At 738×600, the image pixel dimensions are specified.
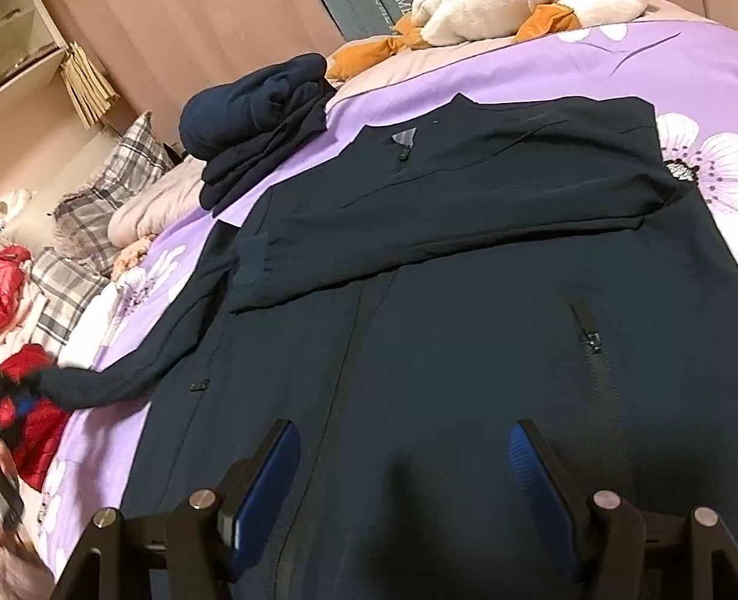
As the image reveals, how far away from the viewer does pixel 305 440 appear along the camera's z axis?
21.4cm

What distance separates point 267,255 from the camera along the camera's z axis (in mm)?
399

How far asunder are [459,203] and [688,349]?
0.698 ft

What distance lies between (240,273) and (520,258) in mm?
307

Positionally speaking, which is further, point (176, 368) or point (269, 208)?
point (269, 208)

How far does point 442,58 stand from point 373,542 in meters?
0.664

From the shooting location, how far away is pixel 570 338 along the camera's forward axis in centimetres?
16.9

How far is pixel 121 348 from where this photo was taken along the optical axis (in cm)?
54.4

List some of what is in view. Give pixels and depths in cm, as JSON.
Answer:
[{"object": "dark navy jacket", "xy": [467, 323], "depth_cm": 21.1}]

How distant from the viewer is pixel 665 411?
0.119 metres

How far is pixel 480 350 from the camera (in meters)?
0.194

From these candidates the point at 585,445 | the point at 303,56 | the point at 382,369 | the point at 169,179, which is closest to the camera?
the point at 585,445

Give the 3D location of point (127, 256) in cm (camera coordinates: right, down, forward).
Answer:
(-67.7, -13.2, 85.6)

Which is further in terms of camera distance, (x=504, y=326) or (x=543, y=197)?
(x=543, y=197)

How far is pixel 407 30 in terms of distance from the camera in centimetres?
68.2

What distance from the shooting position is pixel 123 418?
389mm

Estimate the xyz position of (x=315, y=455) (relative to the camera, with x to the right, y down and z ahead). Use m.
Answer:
(-0.034, 0.091, 0.202)

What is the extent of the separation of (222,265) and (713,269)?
1.572ft
